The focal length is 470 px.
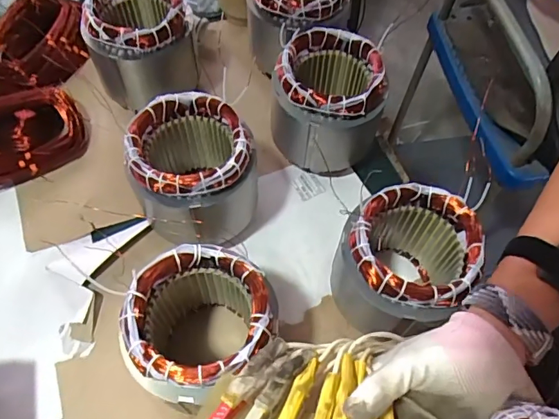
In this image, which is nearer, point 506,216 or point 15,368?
point 15,368

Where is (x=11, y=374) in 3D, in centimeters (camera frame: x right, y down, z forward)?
(-32.2, 19.9, 56.9)

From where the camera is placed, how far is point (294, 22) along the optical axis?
702 mm

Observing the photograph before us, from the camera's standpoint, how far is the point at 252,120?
781 millimetres

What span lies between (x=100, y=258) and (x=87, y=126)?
21.3 cm

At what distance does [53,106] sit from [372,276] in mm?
551

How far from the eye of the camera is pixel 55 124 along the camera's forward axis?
743 mm

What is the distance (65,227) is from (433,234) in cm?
49.9

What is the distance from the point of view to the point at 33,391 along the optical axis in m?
0.565

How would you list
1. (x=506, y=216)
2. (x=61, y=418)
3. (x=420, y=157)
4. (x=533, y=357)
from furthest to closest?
(x=420, y=157) > (x=506, y=216) > (x=61, y=418) > (x=533, y=357)

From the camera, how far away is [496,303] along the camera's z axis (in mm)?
360

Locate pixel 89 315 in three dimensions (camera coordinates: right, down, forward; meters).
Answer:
(-0.237, 0.133, 0.593)

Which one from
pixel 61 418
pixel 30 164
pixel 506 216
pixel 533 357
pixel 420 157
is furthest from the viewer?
pixel 420 157

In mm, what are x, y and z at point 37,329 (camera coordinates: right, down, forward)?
(-306, 152, 600)

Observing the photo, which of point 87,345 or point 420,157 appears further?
point 420,157

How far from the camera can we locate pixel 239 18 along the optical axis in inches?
35.20

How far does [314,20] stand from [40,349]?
584mm

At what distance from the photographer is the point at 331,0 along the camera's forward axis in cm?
69.0

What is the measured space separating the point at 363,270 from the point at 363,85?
30.3 centimetres

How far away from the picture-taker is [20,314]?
61.2 cm

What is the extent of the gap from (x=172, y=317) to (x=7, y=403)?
0.208 metres

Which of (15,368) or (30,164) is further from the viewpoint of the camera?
(30,164)

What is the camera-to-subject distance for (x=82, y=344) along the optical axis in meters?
0.588
